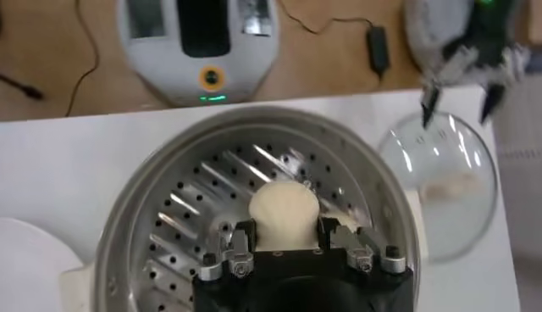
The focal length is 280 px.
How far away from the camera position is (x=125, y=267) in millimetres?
269

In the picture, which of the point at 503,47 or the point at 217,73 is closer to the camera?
the point at 503,47

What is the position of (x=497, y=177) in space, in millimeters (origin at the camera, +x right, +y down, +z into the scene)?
(452, 33, 557)

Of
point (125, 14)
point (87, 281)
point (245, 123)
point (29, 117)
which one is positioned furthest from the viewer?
point (29, 117)

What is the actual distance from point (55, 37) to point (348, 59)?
1253mm

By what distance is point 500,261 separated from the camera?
0.556 meters

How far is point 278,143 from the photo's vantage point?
328 mm

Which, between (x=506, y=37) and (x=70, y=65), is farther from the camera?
(x=70, y=65)

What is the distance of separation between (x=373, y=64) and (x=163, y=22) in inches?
39.34

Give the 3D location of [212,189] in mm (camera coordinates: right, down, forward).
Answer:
(-68, 31, 308)

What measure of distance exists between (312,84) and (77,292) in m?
1.248

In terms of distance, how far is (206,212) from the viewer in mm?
306

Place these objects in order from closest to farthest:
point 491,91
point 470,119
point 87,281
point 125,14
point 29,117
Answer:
point 87,281 → point 491,91 → point 470,119 → point 125,14 → point 29,117

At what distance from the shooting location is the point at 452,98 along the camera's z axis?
0.567m

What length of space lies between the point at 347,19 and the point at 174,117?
1.279m

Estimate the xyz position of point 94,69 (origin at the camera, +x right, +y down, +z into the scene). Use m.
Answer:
(-0.704, -0.362, 1.086)

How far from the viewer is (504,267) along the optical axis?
21.95 inches

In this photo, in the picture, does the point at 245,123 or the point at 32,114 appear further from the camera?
the point at 32,114

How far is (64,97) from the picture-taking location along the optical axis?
3.476ft

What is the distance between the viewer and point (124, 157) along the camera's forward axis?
16.64 inches

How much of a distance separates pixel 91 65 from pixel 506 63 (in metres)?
1.273

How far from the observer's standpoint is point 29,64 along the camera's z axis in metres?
1.029

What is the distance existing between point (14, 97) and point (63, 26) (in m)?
0.319
